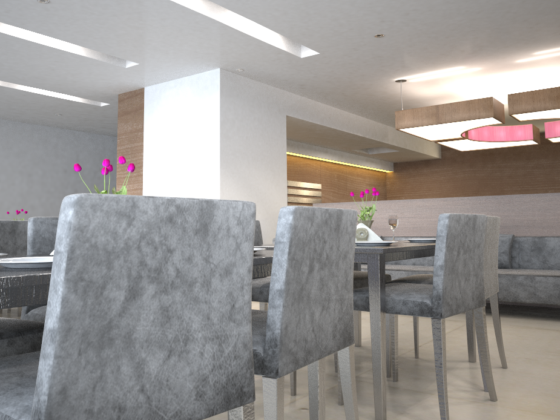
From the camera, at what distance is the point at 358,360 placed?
9.65 feet

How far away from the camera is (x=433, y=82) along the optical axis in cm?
653

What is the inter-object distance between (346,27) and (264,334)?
3.95 meters

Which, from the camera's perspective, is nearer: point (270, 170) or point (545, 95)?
point (545, 95)

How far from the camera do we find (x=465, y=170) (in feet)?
36.4

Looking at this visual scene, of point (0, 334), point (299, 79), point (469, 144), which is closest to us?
point (0, 334)

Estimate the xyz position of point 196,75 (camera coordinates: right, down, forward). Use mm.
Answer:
(-962, -1543, 6065)

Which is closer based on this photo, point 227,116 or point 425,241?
point 425,241

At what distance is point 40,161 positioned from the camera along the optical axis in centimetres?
892

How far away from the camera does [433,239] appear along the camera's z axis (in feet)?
8.90

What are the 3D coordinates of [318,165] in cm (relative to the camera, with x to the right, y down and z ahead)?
(70, -82, 983)

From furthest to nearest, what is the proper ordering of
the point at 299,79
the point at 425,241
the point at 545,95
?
1. the point at 299,79
2. the point at 545,95
3. the point at 425,241

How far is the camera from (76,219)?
0.75 m

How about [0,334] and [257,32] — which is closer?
[0,334]

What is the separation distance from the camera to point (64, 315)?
75cm

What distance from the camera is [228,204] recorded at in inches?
37.9

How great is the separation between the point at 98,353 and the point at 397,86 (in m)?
6.42

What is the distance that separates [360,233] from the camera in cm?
261

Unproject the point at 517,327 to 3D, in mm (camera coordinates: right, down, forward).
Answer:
(1676, 828, 3865)

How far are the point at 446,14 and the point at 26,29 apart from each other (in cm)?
367

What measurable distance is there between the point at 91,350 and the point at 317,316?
2.23ft

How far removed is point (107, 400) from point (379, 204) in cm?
518

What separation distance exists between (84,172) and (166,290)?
30.7 ft
